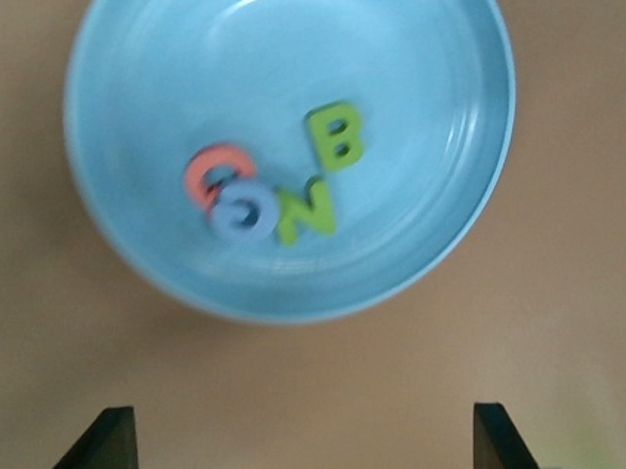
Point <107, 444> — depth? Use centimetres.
Roughly 13.6 centimetres.

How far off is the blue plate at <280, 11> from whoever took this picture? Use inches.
Maybe 9.7 inches.

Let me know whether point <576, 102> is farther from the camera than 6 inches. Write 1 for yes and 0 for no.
1

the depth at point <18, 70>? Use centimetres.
24.2 centimetres, roughly.

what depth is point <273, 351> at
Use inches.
It's 13.1 inches away.

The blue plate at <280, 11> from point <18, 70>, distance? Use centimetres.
They're about 11.3 centimetres apart.

